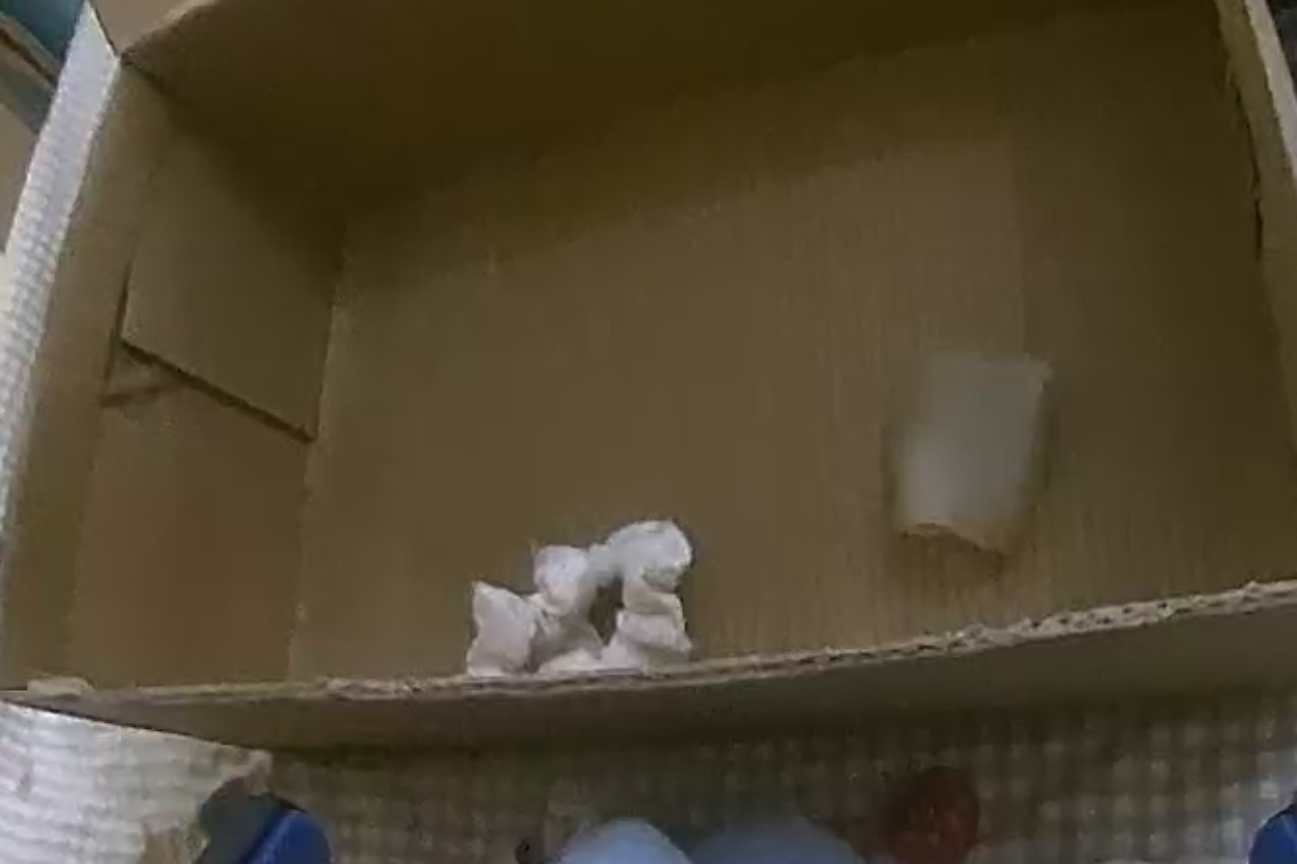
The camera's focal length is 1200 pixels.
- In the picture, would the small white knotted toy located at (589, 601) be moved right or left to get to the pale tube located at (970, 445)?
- Right
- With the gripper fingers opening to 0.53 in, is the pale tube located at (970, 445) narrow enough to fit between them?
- No
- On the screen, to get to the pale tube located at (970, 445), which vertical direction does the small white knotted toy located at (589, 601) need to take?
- Up
